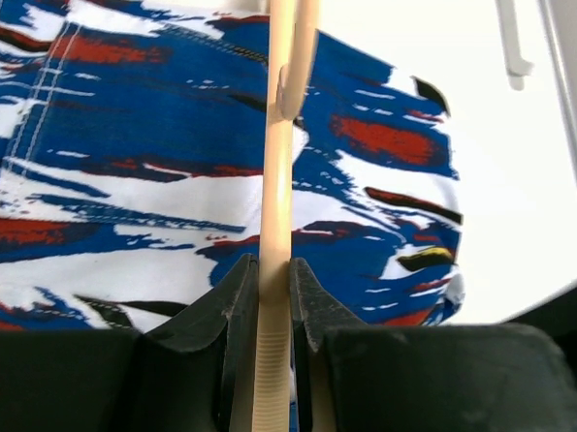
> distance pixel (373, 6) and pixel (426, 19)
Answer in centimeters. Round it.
7
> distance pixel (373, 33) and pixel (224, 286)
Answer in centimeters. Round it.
34
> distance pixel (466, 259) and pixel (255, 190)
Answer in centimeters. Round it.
25
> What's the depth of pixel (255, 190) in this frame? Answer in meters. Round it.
0.26
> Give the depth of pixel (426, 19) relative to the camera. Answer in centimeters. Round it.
40
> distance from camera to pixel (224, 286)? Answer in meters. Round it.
0.11
